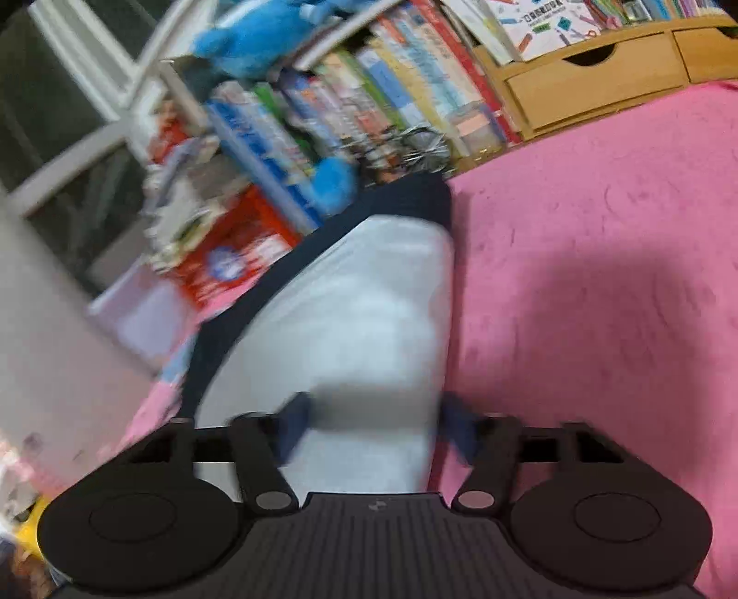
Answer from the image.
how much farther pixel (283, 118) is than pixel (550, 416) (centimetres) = 28.1
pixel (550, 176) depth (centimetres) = 26.1
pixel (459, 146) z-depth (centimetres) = 39.4
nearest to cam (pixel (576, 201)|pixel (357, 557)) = pixel (357, 557)
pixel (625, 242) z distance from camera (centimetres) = 16.6
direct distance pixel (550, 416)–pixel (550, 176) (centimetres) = 22.4
